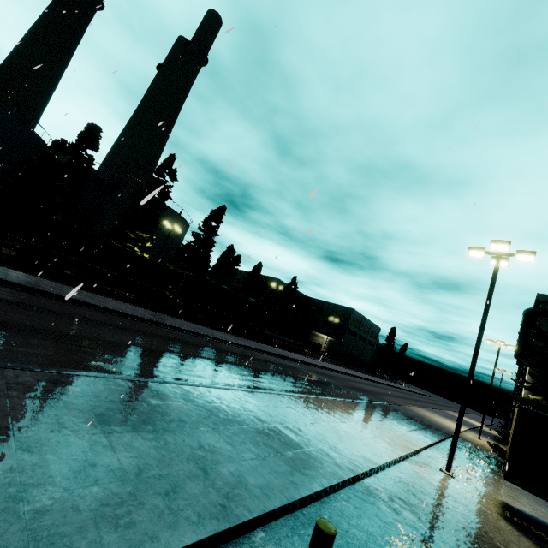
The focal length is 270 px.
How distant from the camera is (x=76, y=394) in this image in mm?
5734

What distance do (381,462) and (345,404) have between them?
7.95 m

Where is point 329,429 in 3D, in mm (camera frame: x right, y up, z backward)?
(2066, -5814, -10250)

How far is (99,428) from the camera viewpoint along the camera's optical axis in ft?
16.1

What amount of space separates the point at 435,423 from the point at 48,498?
29.4 metres

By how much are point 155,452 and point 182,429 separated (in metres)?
1.21

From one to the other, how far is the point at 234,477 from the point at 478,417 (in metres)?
91.0

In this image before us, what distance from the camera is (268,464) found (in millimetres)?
5953

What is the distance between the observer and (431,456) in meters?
12.9

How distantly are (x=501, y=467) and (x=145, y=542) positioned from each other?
22.8 metres

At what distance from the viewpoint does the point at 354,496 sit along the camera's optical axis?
6480 millimetres

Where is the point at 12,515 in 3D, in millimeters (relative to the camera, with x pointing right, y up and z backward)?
(-2732, -2526, -2861)

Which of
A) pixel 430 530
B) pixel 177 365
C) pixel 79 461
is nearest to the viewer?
pixel 79 461

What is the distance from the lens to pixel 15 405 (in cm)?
462

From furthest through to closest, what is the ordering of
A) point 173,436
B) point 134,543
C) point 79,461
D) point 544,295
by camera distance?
point 544,295, point 173,436, point 79,461, point 134,543

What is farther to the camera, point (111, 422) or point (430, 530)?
point (430, 530)

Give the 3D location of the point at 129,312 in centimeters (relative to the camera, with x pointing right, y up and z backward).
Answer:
(-1004, -271, -1906)

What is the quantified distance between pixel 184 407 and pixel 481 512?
31.8 feet

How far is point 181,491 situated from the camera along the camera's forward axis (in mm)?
4145

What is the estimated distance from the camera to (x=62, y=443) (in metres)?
4.16

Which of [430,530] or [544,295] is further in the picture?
[544,295]

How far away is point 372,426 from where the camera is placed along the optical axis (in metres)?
13.4
